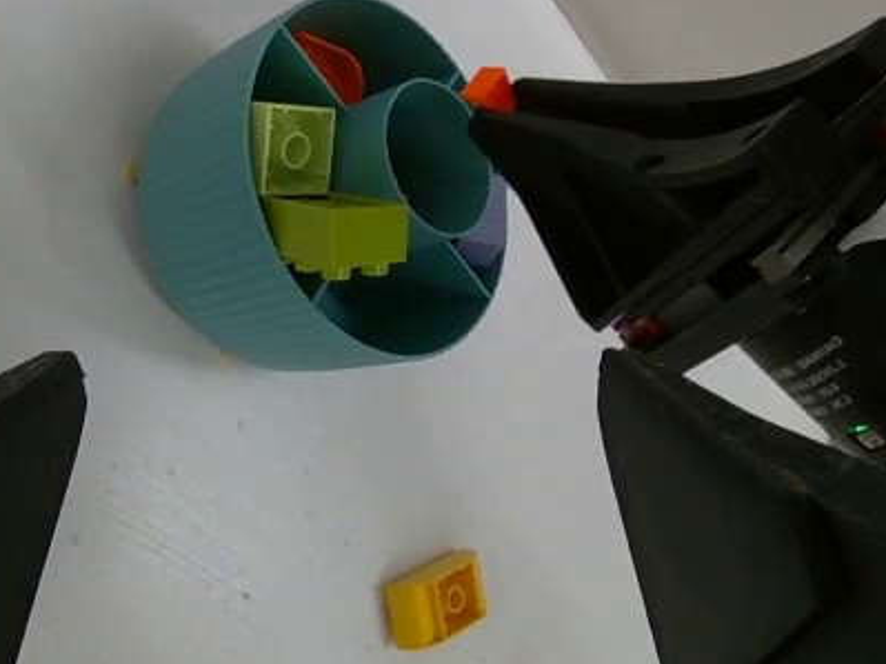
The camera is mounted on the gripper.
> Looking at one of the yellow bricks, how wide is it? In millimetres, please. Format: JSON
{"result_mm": 41}
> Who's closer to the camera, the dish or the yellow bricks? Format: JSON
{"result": "dish"}
